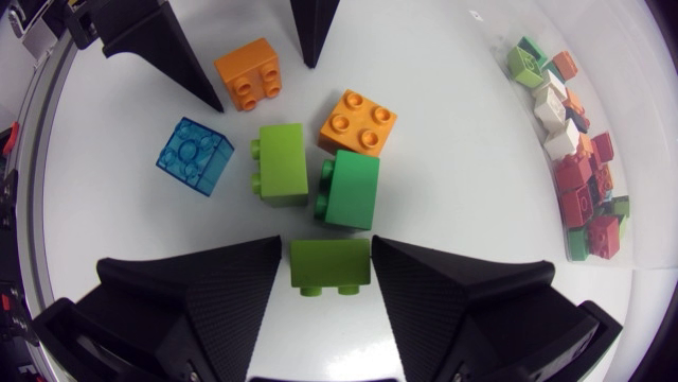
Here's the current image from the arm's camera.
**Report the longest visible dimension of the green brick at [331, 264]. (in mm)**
around 31 mm

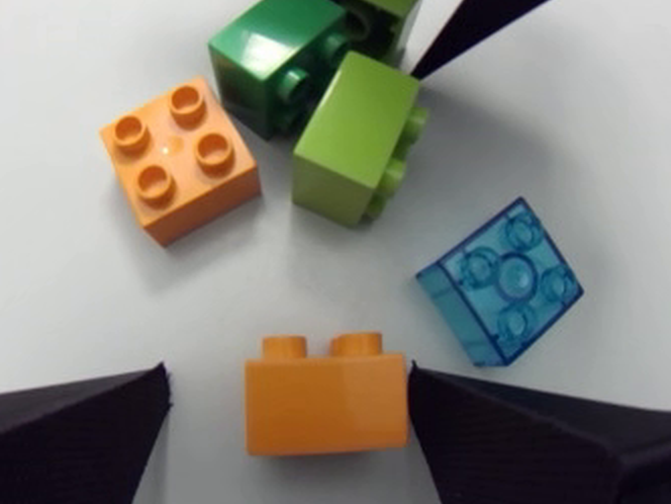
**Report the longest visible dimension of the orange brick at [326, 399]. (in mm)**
around 32 mm

